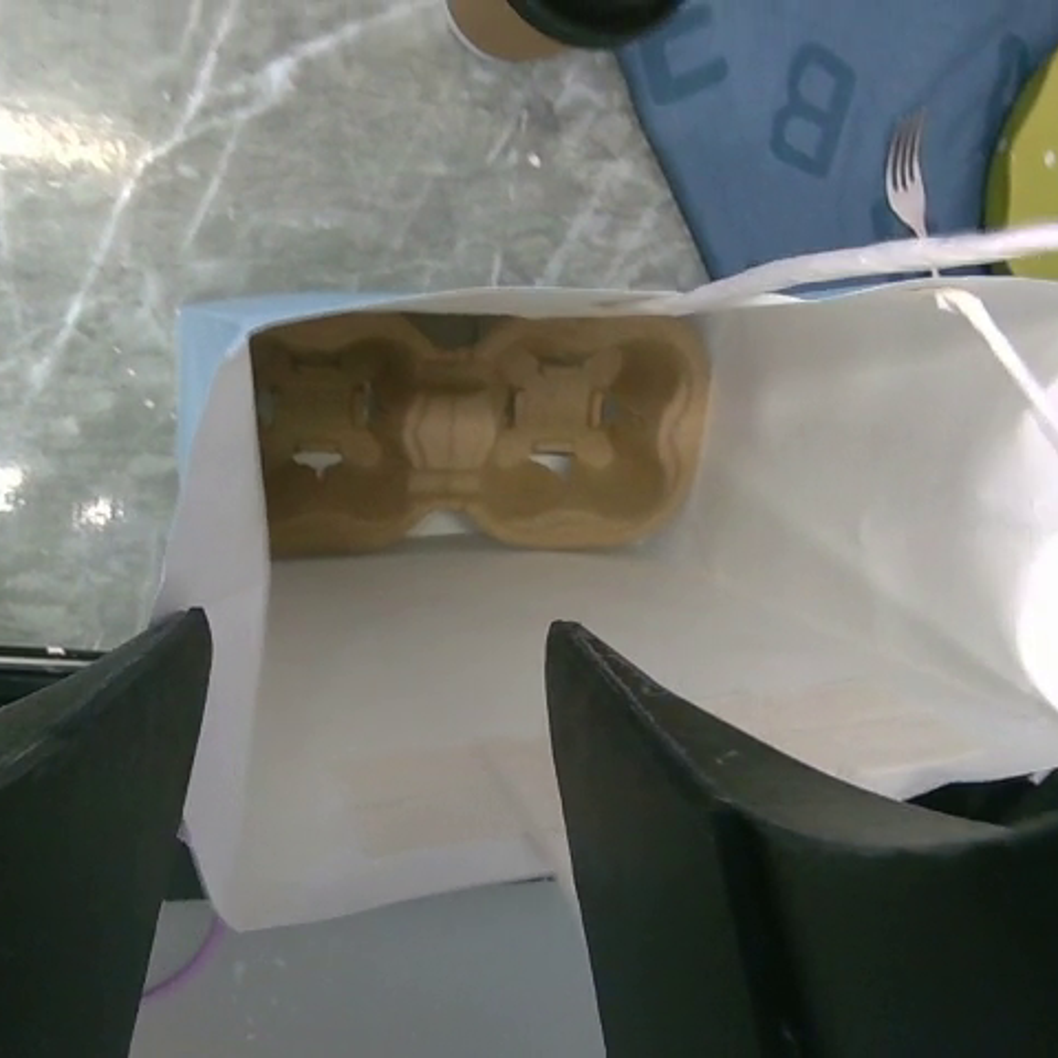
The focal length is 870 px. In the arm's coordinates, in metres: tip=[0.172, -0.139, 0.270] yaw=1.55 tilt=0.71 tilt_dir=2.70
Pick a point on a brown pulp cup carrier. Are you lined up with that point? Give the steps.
Brown pulp cup carrier: pixel (556, 430)
Going straight down, the gripper lands at: (208, 439)
Gap right in the picture ≈ 0.136 m
Gap up in the picture ≈ 0.008 m
Picture right, in the arm's axes = (cos(yaw), sin(yaw)) = (cos(1.55), sin(1.55)) = (0.021, 1.000)
Picture up, in the arm's axes = (-sin(yaw), cos(yaw)) = (-1.000, 0.021)
Move = gap right × picture right + gap up × picture up = 0.136 × (0.021, 1.000) + 0.008 × (-1.000, 0.021) = (-0.005, 0.136) m
New position = tip + move = (0.172, -0.139) + (-0.005, 0.136) = (0.167, -0.003) m
Length of the move = √((-0.005)² + 0.136²) = 0.136 m
Lined up (within 0.02 m)? 0.136 ≥ 0.02, so no
